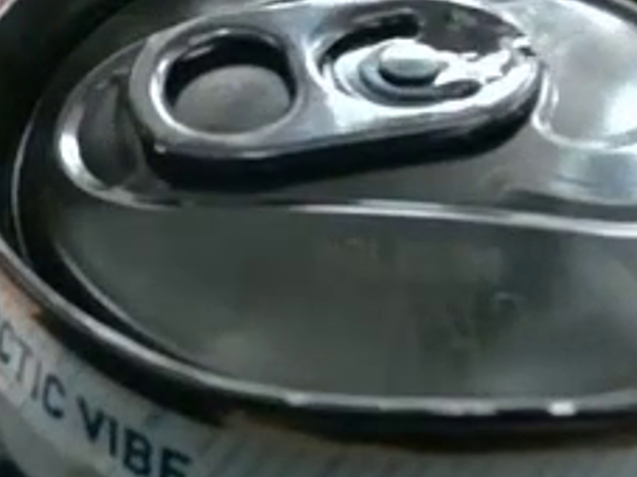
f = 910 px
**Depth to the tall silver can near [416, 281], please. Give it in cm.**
It's 6.2 centimeters away.

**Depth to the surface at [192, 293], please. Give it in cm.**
It's 6.3 centimeters away.

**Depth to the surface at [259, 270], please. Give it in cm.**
It's 6.3 centimeters away.

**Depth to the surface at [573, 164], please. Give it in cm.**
It's 6.8 centimeters away.

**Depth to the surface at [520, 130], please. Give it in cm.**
It's 6.9 centimeters away.

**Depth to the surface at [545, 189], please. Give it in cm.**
It's 6.6 centimeters away.

